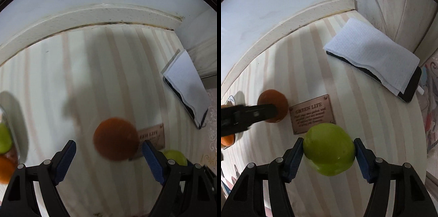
Input: Could you work out the distance between the surface at 83,152 and the surface at 60,105? Give it in cm. Number only.
Output: 7.5
Input: camera to the surface at 83,152 distance pls
Give it in cm. Number only.
Output: 13.7
Input: the depth at the surface at 86,138? Give it in cm. Number only.
Output: 13.7
Input: Please estimate how far the surface at 55,75 lies from the surface at 64,65. Give it in cm. Number only.
Output: 2.0
Input: What's the straight distance from the surface at 149,45 over to the surface at 91,50? Give it in cm. Number only.
Output: 10.4
Input: Is the surface at 149,45 more distant from the camera than 11 cm?
Output: yes
Input: What's the distance from my viewpoint to the surface at 91,50? Give it in cm. Number only.
Output: 13.7
Input: From this vantage point, how far off is the surface at 64,65? Give it in cm. Number only.
Output: 13.3
